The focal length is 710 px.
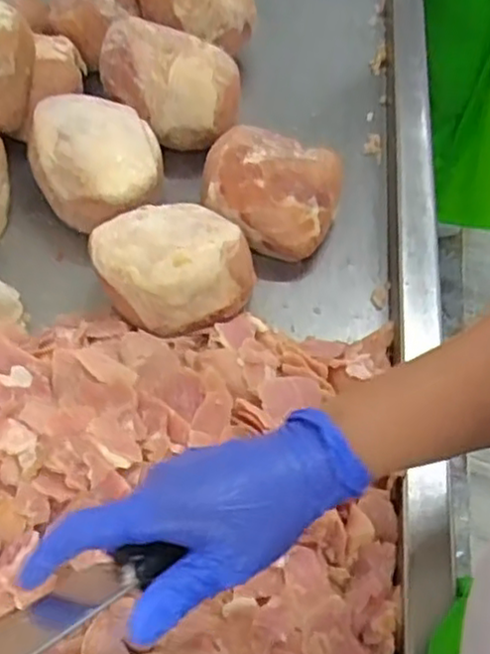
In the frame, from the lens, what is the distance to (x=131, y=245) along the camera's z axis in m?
0.639

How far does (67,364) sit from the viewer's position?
23.59 inches

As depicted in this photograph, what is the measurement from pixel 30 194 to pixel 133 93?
0.155 m

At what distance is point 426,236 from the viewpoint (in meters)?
0.679

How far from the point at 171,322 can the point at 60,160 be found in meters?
0.205

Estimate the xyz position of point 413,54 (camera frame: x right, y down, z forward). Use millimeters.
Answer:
(191, -307, 830)

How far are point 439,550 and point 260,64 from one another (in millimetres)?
662

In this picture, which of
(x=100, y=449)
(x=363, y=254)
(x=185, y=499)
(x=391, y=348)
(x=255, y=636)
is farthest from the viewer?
(x=363, y=254)

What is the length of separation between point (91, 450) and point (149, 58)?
1.462 ft

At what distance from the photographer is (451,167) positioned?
1.501 metres

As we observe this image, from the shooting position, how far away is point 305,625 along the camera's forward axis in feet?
1.616

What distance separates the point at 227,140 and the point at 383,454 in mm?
441

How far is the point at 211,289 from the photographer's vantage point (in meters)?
0.626

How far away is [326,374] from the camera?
1.983ft

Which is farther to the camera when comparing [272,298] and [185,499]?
[272,298]

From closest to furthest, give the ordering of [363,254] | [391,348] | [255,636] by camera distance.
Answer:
[255,636] < [391,348] < [363,254]

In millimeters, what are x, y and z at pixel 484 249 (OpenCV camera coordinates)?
(566, -179, 1691)

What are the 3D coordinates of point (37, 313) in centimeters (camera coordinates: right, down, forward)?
(-20.9, -1.2, 72.7)

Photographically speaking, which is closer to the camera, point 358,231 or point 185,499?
point 185,499

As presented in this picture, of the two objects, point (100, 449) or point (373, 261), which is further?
point (373, 261)

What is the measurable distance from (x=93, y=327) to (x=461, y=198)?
112.5 centimetres

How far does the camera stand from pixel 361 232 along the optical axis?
0.717m

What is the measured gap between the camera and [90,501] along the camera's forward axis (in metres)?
0.538
